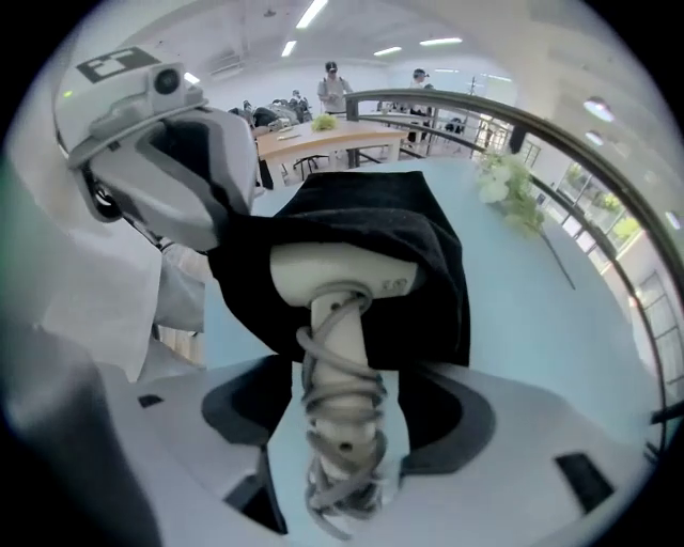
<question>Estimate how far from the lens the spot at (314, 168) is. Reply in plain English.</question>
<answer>Approximately 2.125 m.</answer>
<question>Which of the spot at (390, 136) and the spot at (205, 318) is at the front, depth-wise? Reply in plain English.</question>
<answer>It looks like the spot at (205, 318) is nearer.</answer>
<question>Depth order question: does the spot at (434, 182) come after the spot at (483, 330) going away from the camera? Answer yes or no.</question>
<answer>yes</answer>
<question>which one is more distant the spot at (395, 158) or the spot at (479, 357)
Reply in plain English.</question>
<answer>The spot at (395, 158) is farther.</answer>
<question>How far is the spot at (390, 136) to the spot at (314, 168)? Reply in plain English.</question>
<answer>About 1.763 m.</answer>
